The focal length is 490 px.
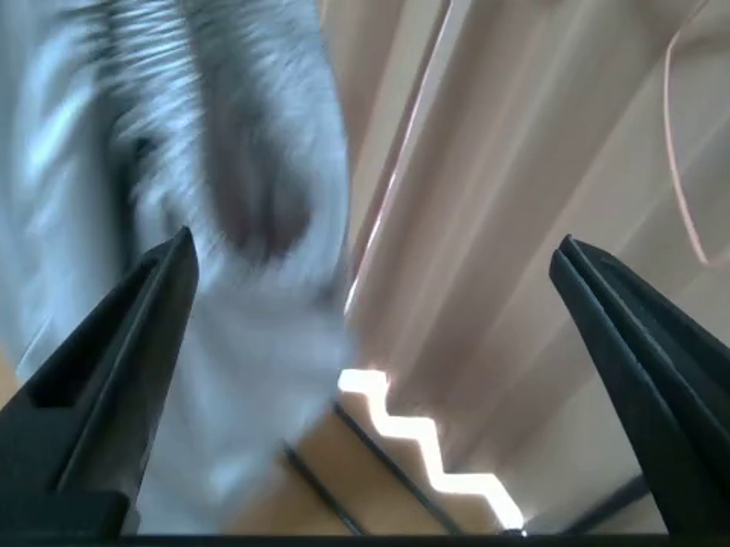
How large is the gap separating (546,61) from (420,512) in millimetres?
853

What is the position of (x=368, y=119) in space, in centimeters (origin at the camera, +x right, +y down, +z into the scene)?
(0.7, -25.8, 83.3)

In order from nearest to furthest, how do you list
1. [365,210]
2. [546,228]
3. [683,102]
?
[683,102] < [546,228] < [365,210]

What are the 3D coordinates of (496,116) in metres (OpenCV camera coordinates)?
(0.184, -0.220, 0.703)

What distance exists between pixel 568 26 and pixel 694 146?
7.86 inches

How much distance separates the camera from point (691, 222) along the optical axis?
619mm

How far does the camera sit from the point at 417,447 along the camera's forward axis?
1.107 meters

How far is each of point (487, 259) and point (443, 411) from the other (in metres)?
0.418

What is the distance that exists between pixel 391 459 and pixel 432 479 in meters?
0.095

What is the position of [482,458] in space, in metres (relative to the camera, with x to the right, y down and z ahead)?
(0.253, 0.396, 1.077)

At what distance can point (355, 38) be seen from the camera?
0.772 metres

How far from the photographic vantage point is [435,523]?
3.322 feet

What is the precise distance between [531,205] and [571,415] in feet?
1.286

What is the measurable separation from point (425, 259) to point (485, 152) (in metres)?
0.239

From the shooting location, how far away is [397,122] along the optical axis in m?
0.813

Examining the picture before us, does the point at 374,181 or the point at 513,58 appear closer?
the point at 513,58

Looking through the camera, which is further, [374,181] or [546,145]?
[374,181]

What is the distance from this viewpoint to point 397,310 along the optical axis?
40.22 inches

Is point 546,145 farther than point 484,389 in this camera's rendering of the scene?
No

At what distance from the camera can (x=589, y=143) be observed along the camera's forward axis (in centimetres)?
63.9

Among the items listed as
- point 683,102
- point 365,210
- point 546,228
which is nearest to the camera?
point 683,102

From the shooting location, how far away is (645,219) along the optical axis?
65.0cm

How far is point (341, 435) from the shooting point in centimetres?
109.2
